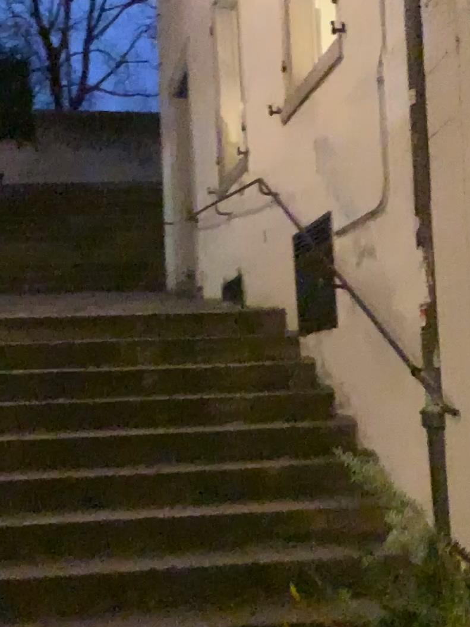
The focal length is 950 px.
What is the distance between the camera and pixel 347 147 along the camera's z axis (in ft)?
15.4

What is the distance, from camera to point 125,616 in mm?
3570

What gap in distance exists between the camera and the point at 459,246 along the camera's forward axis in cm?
313

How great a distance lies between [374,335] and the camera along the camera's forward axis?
4.27 metres

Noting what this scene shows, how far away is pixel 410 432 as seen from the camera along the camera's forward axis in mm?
3859

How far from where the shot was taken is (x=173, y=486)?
14.4ft

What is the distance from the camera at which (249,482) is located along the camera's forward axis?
439cm
